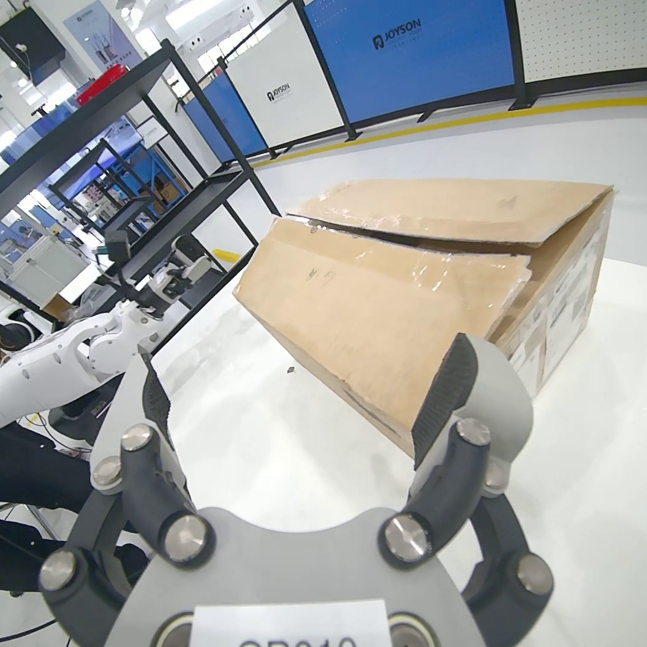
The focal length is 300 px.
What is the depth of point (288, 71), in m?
2.537
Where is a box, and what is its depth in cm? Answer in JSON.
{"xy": [366, 283], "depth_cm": 24.5}
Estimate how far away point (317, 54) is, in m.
2.252
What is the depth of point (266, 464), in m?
0.401
